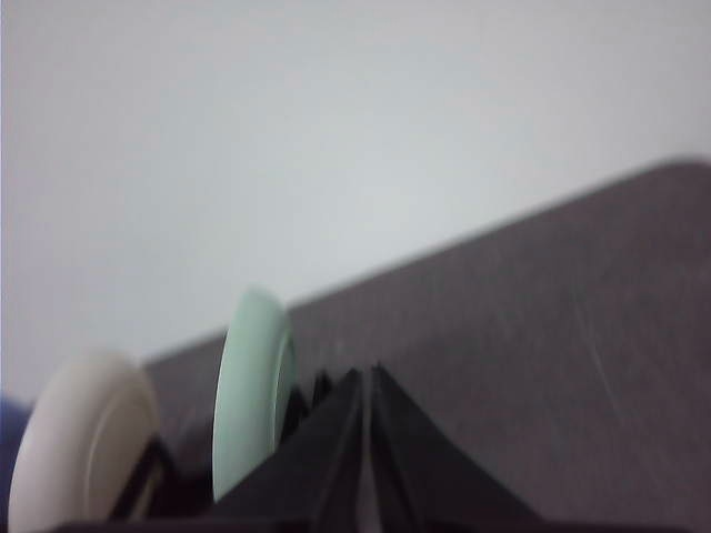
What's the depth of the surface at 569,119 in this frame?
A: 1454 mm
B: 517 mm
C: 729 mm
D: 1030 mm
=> C
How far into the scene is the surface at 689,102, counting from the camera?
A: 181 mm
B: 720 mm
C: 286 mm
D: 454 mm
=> B
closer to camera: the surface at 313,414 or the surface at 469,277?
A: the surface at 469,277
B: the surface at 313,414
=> B
